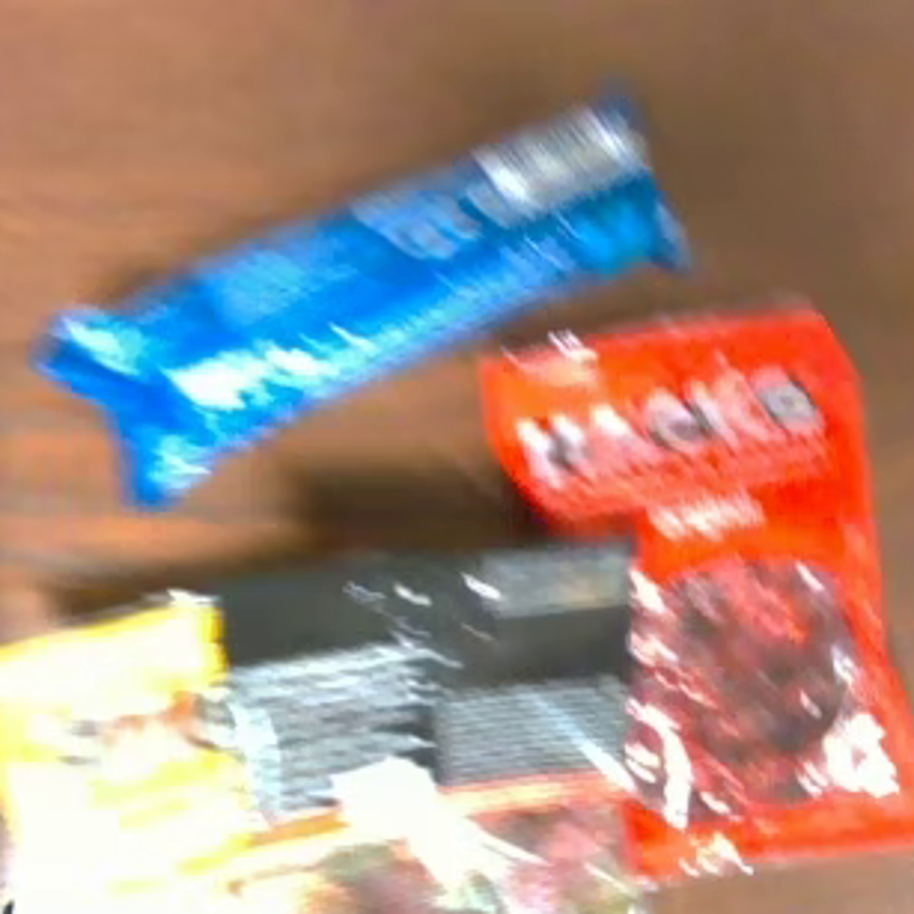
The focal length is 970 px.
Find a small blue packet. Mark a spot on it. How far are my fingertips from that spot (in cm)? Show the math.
Where the fingertips would meet: pixel (441, 886), depth ≈ 9.5 cm
Small blue packet: pixel (388, 278), depth ≈ 25.9 cm
Ahead = object depth − fingertip depth = 25.9 − 9.5 = 16.4 cm
Right of the fingertips ≈ -1.5 cm
Down from the fingertips ≈ -10.3 cm
Total distance = √(ahead² + right² + down²) = √(16.4² + (-1.5)² + (-10.3)²) = 19.4 cm
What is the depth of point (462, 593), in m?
0.257
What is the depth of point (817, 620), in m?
0.282
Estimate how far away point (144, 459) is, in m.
0.270
